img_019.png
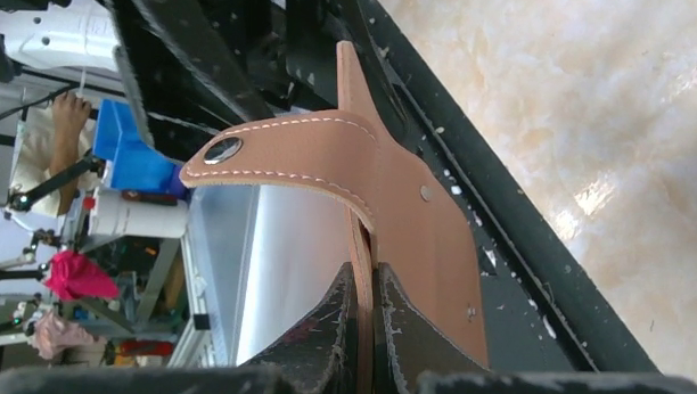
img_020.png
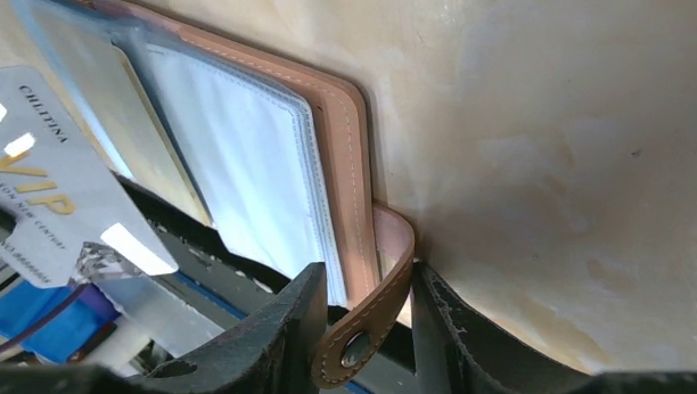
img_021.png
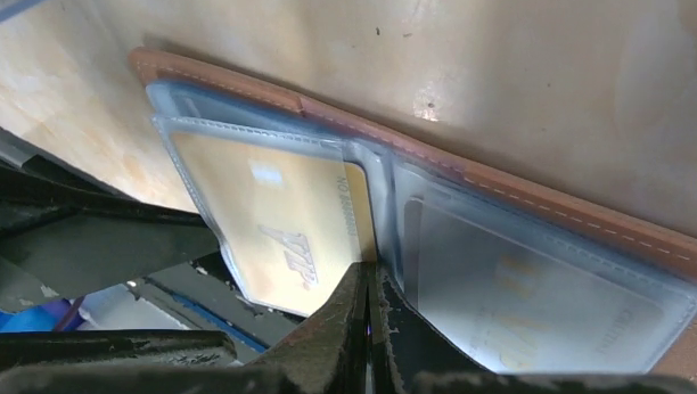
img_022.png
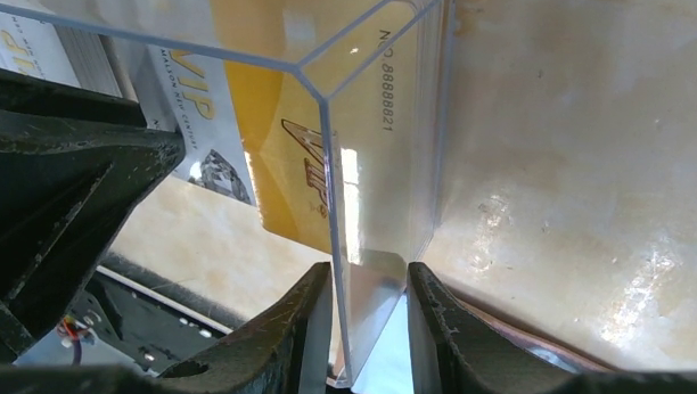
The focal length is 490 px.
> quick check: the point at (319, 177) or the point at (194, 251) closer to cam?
That's the point at (319, 177).
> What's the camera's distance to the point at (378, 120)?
I'd say 0.119 m.
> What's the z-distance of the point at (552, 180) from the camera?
Approximately 0.134 m.
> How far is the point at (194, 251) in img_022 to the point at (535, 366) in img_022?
Roughly 0.227 m in a straight line.
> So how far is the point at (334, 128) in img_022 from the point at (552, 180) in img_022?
Straight line: 0.063 m.
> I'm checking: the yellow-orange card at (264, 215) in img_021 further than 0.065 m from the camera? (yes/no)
Yes.
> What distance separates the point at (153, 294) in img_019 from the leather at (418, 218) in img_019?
Approximately 3.725 m.
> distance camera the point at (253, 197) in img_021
It's 0.143 m away.
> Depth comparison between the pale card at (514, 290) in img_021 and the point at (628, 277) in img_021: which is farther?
My answer is the pale card at (514, 290) in img_021.
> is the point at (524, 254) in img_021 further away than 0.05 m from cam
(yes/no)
Yes.
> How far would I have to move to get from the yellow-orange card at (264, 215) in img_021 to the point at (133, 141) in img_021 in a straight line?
Close to 0.088 m.
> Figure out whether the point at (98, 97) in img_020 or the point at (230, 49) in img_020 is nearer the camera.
The point at (230, 49) in img_020 is in front.
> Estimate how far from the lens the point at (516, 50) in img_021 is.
It's roughly 0.078 m from the lens.
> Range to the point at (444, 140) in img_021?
Roughly 0.100 m.
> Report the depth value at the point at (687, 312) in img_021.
0.084 m or so.
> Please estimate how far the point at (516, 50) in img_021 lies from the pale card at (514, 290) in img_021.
My estimate is 0.054 m.
